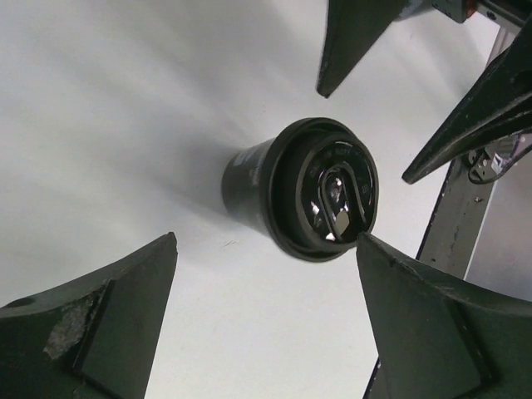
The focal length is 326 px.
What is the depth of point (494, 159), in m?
0.497
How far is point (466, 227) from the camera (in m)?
0.483
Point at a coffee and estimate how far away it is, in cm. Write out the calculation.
Position in the image: (308, 190)
Endpoints: (274, 139), (340, 256)
Span in pixels = √((340 - 274)² + (256 - 139)²) = 134 px
Real span ≈ 8.2 cm
Depth = focal length · real span / span in pixels = 326 · 8.2 / 134 = 19.9 cm
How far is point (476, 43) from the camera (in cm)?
47.4
